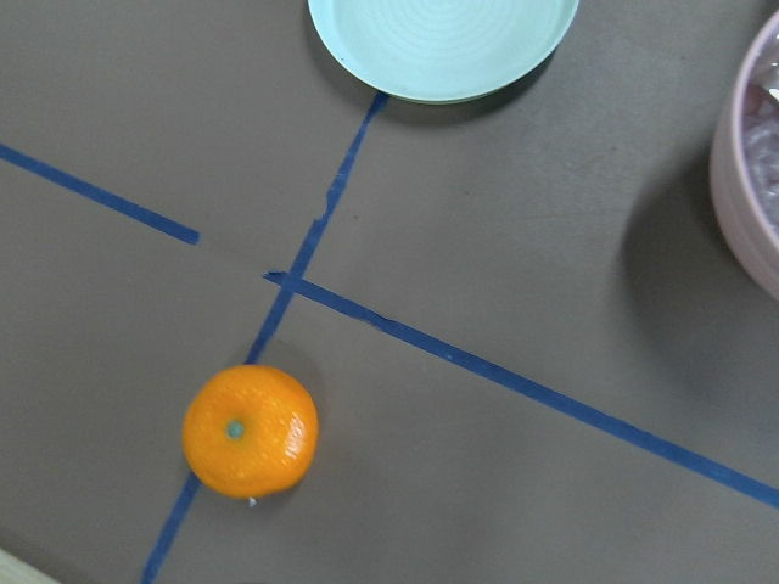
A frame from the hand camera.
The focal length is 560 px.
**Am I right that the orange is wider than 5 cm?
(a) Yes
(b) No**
(a)

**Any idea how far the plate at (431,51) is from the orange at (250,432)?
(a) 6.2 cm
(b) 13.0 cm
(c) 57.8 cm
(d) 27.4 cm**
(d)

